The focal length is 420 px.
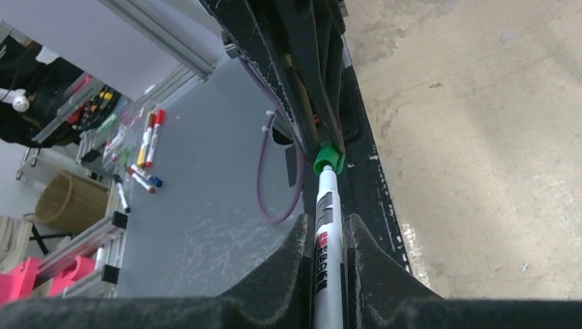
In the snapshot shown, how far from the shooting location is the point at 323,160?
0.703ft

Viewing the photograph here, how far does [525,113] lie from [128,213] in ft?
2.290

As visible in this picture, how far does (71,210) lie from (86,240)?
190.9cm

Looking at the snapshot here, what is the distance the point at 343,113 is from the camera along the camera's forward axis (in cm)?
54.4

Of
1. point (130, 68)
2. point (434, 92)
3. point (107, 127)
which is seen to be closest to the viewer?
point (434, 92)

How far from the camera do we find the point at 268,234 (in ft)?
1.764

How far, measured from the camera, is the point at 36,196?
2.790 m

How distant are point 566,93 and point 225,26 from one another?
32.7cm

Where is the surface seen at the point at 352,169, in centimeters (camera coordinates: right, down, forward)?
(7.4, 0.7, 49.8)

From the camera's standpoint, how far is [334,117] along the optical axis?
233 mm

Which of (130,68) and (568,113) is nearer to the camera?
(568,113)

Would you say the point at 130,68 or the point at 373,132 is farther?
the point at 130,68

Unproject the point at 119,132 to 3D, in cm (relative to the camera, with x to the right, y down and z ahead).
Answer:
(-36.4, -6.8, 94.2)

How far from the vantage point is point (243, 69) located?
781mm

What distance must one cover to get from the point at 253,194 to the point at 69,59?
2.354 ft

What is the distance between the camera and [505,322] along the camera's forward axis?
1.27 inches

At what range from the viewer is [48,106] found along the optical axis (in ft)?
5.252
